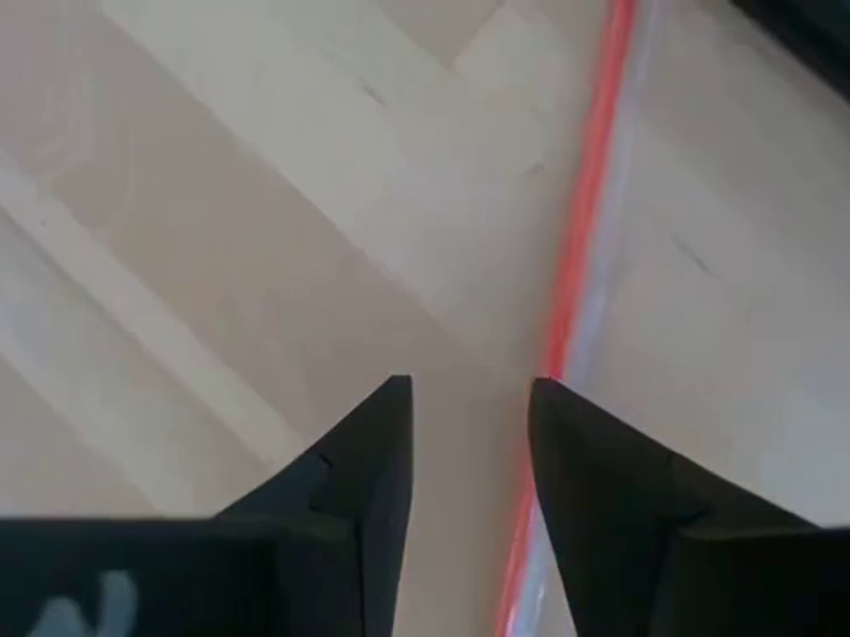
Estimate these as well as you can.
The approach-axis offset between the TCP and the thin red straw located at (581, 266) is 0.028 m.
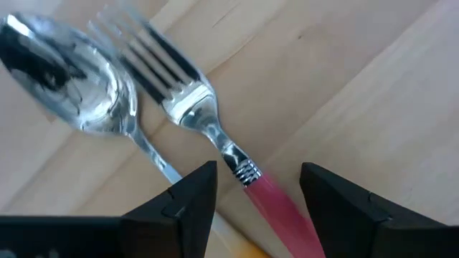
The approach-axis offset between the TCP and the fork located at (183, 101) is 0.008 m.
